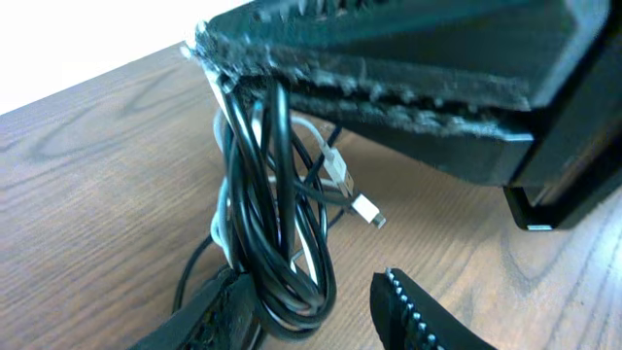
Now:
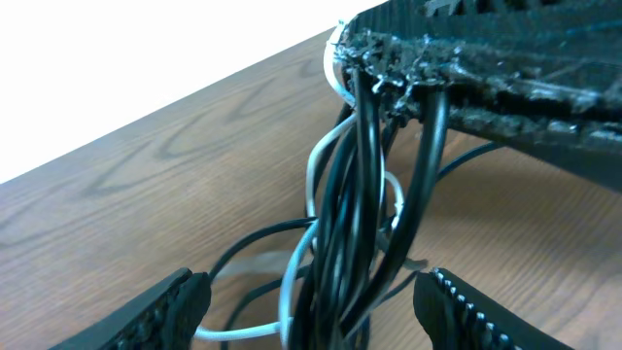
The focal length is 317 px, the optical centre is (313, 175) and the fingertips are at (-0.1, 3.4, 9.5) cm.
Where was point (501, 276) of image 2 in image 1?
[397, 253]
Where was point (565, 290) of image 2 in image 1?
[447, 258]
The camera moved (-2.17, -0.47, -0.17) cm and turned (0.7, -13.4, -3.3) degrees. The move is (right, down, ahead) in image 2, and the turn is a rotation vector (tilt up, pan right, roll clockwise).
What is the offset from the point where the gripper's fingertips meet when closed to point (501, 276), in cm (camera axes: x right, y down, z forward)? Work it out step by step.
In image 1: (397, 253)
Lens distortion: small, but the parallax is too slight for a reliable depth
Depth ≈ 26.4 cm
Right of the camera ≈ 15.9 cm
Down from the camera ≈ 8.5 cm
Offset = (right, down, depth) - fingertips = (15.9, 8.5, 26.4) - (-0.1, 3.4, 9.5) = (16.0, 5.1, 16.9) cm
Would the fingertips close on that exact spot? no
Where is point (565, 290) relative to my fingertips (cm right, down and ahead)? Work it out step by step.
In image 1: (447, 258)
Lens distortion: small, but the parallax is too slight for a reliable depth
Depth ≈ 25.2 cm
Right of the camera ≈ 20.3 cm
Down from the camera ≈ 9.3 cm
Offset = (right, down, depth) - fingertips = (20.3, 9.3, 25.2) - (-0.1, 3.4, 9.5) = (20.4, 5.9, 15.7) cm
Would the fingertips close on that exact spot? no
